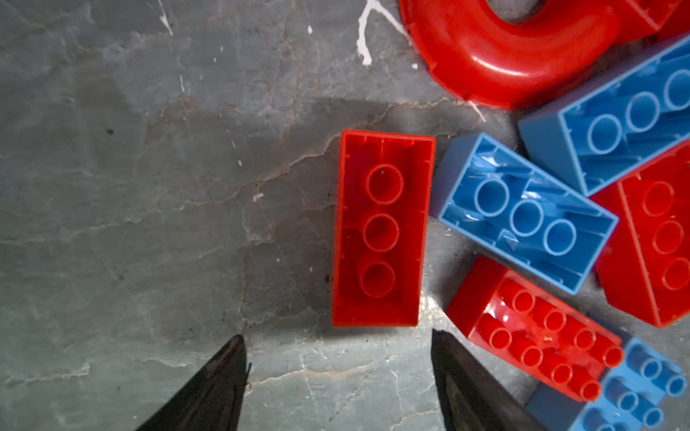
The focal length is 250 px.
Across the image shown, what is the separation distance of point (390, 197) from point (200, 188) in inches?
3.00

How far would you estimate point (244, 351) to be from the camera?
0.10 metres

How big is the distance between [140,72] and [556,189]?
161 millimetres

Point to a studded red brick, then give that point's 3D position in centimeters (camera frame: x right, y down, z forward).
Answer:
[536,332], at (7.8, 4.5, 10.5)

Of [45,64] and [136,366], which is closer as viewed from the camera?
[45,64]

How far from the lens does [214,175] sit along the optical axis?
10.2cm

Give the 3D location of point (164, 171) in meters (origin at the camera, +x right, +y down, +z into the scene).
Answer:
(-0.072, -0.016, 0.100)

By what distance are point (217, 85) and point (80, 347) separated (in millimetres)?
119

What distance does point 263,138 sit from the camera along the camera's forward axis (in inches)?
3.99

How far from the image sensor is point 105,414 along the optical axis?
4.50 inches

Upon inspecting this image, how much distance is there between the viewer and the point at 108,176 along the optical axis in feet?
0.32

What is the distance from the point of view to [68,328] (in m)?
0.11

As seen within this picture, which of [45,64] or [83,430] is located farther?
[83,430]

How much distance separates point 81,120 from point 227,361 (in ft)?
0.33

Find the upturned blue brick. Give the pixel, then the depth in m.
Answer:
(524, 212), 0.096 m

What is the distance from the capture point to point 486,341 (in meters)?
0.10

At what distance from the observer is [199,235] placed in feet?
0.35

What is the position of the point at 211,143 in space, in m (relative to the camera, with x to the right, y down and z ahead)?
(-0.054, -0.027, 0.100)

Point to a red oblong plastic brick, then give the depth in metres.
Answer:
(381, 227), 0.091 metres
